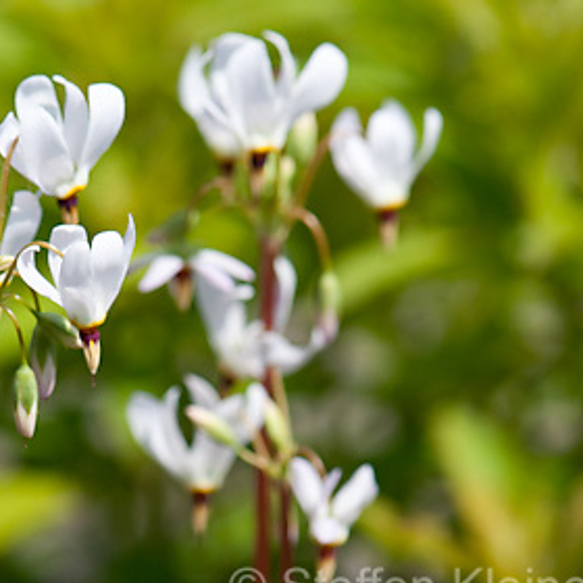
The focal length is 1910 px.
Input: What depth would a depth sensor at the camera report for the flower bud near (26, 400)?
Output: The camera is 29.7 cm from the flower bud near (26, 400).
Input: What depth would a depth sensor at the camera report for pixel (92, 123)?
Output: The camera is 30.9 cm from pixel (92, 123).
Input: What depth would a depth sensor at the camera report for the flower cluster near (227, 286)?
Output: The camera is 33.8 cm from the flower cluster near (227, 286).
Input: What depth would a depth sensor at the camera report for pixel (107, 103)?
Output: The camera is 30.7 cm from pixel (107, 103).
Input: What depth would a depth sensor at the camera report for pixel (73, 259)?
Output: The camera is 29.1 cm from pixel (73, 259).
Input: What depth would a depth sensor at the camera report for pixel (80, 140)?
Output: The camera is 31.2 cm from pixel (80, 140).
